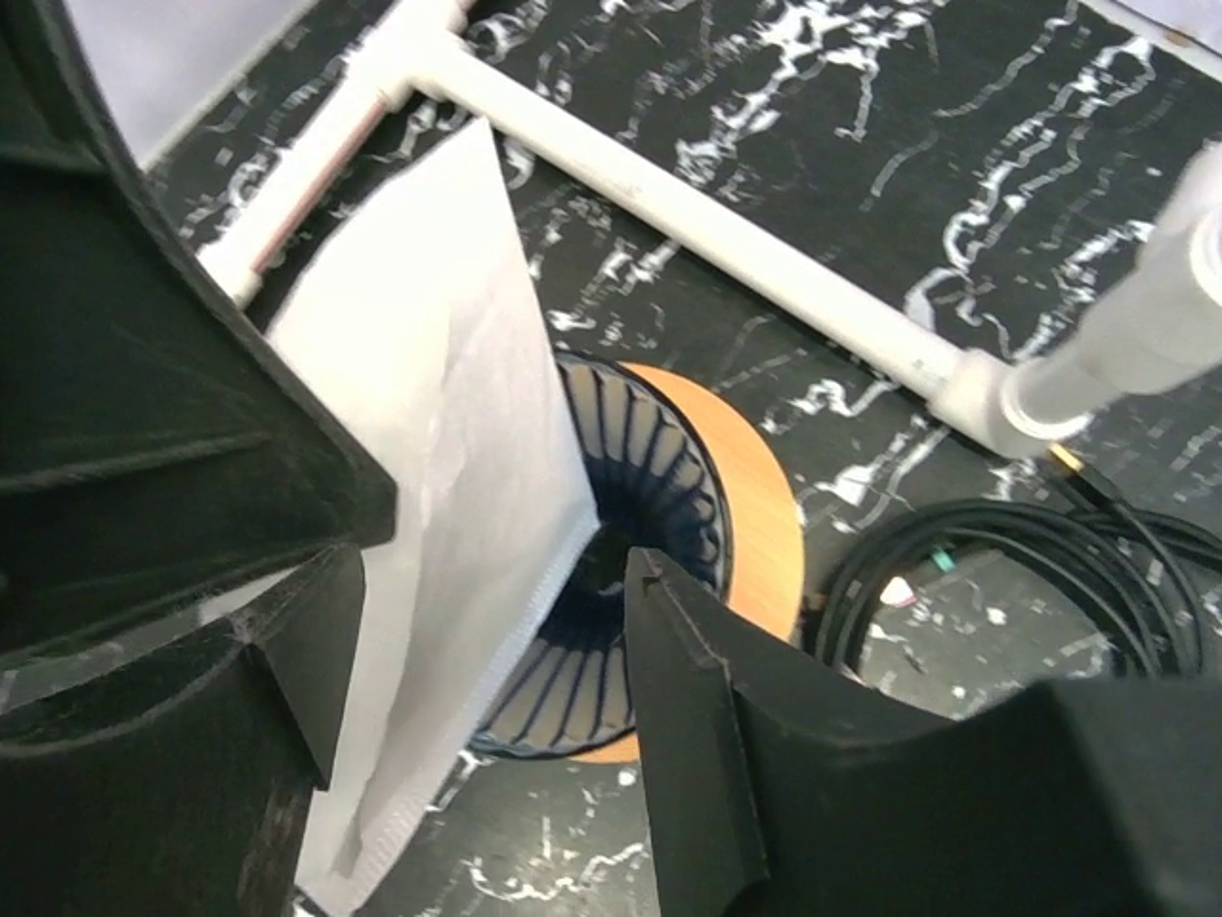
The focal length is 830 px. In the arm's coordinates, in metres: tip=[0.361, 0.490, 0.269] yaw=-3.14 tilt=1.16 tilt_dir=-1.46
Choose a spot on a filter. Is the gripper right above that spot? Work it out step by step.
Filter: at (560, 711)
Going straight down, the gripper lands at: (581, 618)
Gap right in the image ~ -0.005 m
Gap up in the image ~ -0.027 m
Image right, in the arm's axes = (cos(yaw), sin(yaw)) = (cos(-3.14), sin(-3.14)) = (-1.000, -0.002)
Image up, in the arm's axes = (-sin(yaw), cos(yaw)) = (0.002, -1.000)
Move = gap right * image right + gap up * image up = -0.005 * (-1.000, -0.002) + (-0.027) * (0.002, -1.000) = (0.005, 0.027) m
Target = tip + move = (0.361, 0.490) + (0.005, 0.027) = (0.366, 0.517) m
Distance to move = sqrt(0.005**2 + 0.027**2) = 0.027 m
Lined up (within 0.02 m)? 0.027 >= 0.02, so no
